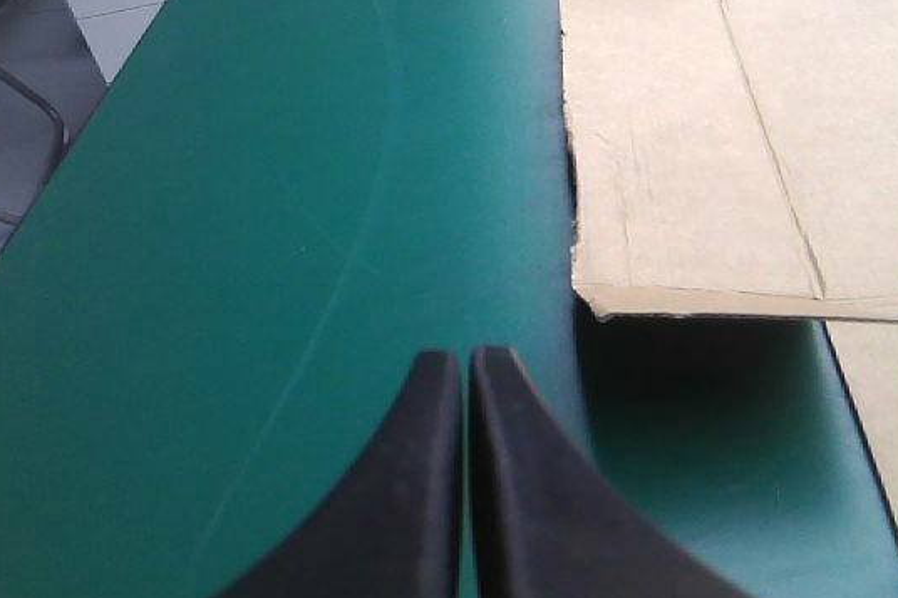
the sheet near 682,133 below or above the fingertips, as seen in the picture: Above
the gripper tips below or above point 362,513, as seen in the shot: Above
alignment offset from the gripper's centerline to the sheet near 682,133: Right: 11.9 centimeters / down: 5.3 centimeters
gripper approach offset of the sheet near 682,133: 31.5 centimeters
